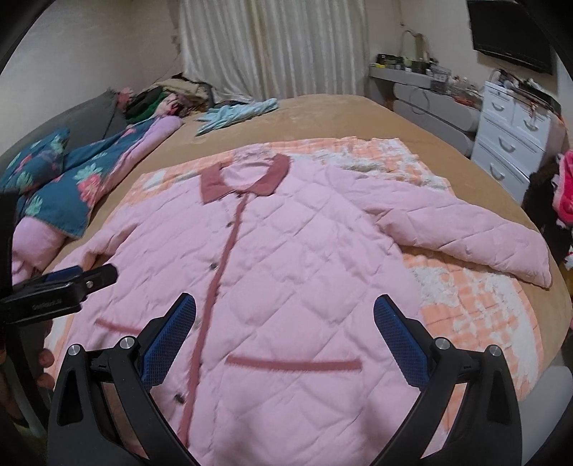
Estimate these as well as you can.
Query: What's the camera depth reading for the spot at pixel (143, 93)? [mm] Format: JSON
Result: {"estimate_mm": 1522}
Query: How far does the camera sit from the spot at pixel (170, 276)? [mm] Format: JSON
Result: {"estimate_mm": 302}
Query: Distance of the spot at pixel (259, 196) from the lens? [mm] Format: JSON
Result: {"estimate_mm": 421}
